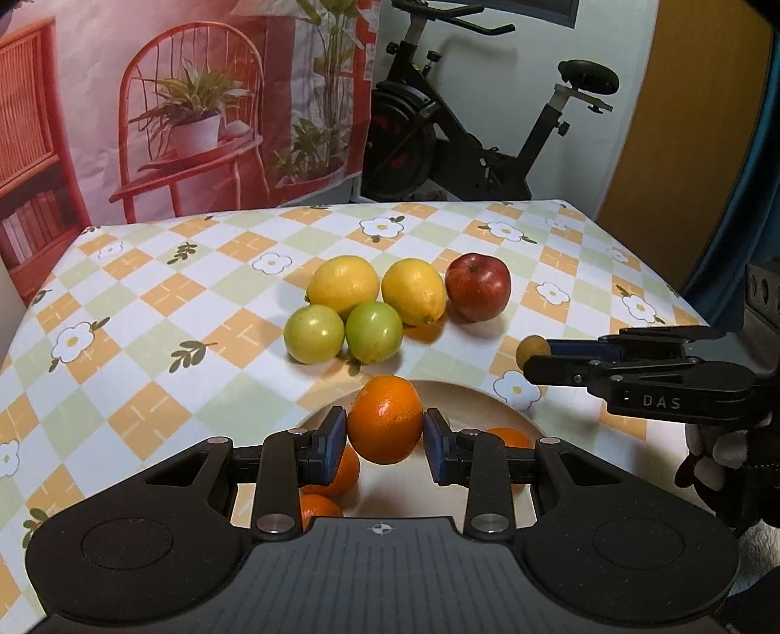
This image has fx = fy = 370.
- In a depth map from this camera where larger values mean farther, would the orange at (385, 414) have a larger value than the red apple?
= no
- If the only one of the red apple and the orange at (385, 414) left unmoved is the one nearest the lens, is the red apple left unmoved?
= no
